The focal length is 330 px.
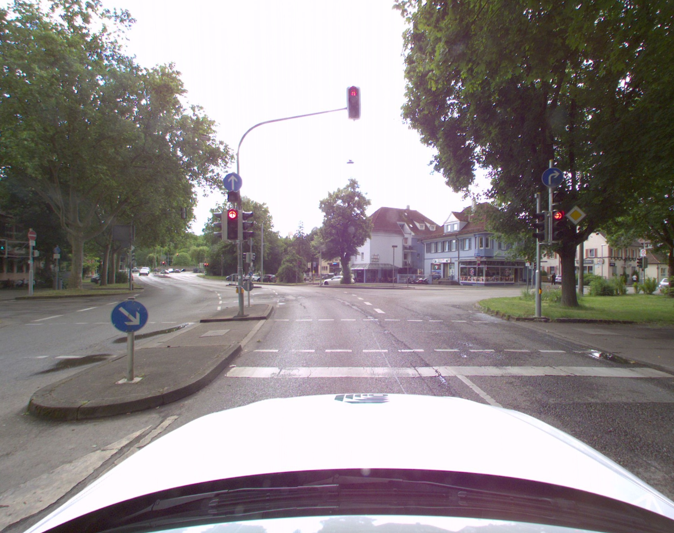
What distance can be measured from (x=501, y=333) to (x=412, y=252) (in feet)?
173

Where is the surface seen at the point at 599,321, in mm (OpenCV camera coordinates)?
(8427, 1746, 9969)

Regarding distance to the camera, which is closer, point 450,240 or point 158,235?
point 158,235

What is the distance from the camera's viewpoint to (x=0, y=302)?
19.1m

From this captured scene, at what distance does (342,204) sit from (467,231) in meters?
19.4

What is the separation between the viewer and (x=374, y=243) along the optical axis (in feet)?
186

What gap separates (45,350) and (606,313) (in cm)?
1672

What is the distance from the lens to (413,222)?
62493 millimetres

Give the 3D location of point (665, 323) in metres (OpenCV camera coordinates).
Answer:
(10.82, 1.84, 10.09)

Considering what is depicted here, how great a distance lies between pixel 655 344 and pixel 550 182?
5.16 metres

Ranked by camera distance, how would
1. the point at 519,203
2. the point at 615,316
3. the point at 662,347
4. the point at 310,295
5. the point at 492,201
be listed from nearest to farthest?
the point at 662,347
the point at 615,316
the point at 519,203
the point at 492,201
the point at 310,295

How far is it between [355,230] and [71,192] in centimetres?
2569

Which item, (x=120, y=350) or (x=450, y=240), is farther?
(x=450, y=240)

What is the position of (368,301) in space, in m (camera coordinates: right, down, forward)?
(1.64, 1.77, 16.39)

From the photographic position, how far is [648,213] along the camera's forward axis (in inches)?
786

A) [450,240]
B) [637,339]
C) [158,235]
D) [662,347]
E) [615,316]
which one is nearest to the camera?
[662,347]

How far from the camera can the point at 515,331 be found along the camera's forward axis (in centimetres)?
832

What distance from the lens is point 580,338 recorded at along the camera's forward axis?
283 inches

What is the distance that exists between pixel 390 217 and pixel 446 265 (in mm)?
16621

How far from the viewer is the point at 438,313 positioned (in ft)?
39.8

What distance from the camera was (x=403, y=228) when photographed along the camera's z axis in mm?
59292

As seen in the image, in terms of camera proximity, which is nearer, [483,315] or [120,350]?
[120,350]

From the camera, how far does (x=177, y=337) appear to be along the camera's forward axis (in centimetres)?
810
